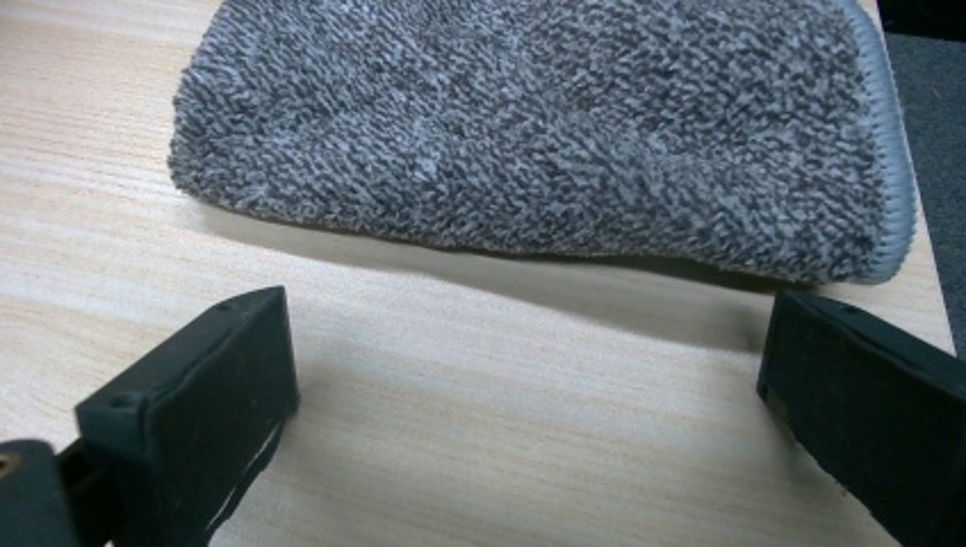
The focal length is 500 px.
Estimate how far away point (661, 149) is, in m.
0.095
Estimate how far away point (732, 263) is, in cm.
9.3
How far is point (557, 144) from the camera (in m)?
0.096
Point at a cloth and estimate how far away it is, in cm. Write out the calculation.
Position in the image: (536, 126)
Edge pixels: (172, 143), (905, 143)
Size in the image = 905 - 172 = 733 px
Real size ≈ 14.6 cm
Distance from the camera = focal length × real size / size in the image = 500 × 14.6 / 733 = 10.0 cm
